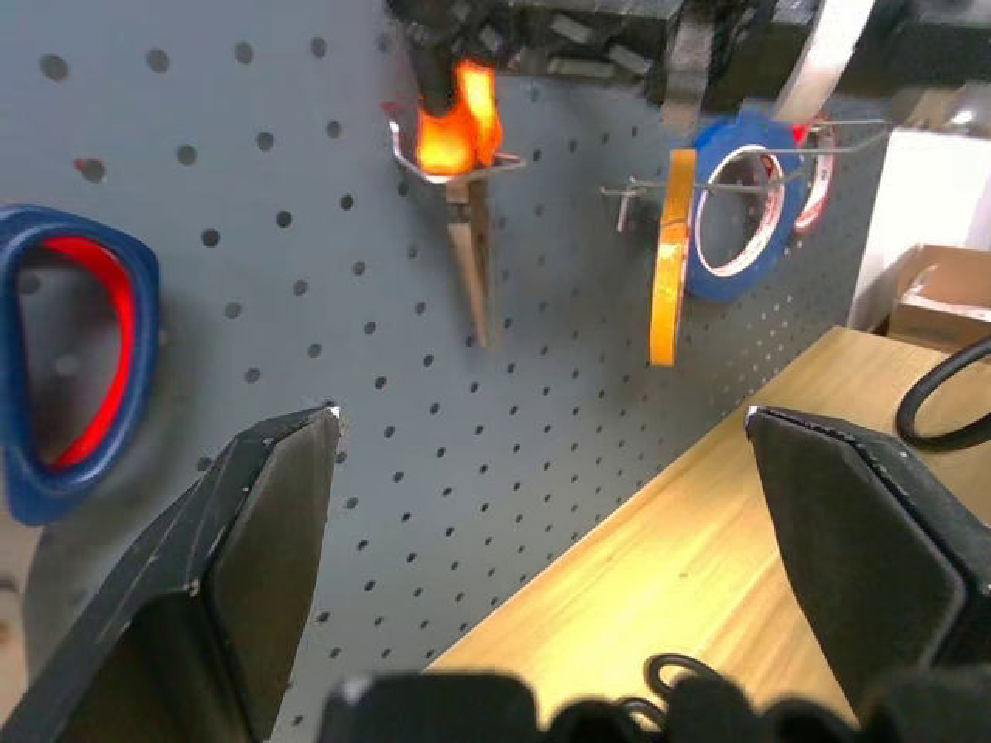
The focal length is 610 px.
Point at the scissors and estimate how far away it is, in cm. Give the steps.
Pixel: (42, 491)
Opposite edges: (79, 217), (79, 502)
Apparent size = 502 - 217 = 285 px
Real size ≈ 7.4 cm
Depth = focal length · real size / apparent size = 610 · 7.4 / 285 = 15.8 cm
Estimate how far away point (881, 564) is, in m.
0.072
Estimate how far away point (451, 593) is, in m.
0.328
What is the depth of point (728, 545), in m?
0.389
